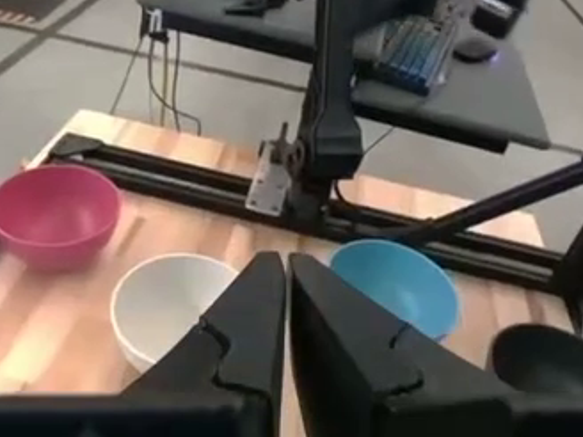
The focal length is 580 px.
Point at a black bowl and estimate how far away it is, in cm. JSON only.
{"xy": [541, 359], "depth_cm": 61.7}
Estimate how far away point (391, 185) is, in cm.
91.4
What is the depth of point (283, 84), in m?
3.05
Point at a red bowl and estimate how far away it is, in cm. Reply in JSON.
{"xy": [55, 205], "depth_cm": 73.3}
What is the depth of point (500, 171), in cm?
243.7
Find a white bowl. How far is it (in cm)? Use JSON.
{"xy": [166, 292], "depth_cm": 62.6}
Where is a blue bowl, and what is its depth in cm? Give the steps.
Location: (395, 276)
Edge pixels: (349, 244), (457, 318)
Apparent span = sqrt((457 - 349)**2 + (318 - 244)**2) = 131 px
Physical span ~ 14.5 cm
Distance from the camera = focal length * physical span / apparent span = 580 * 14.5 / 131 = 64.2 cm
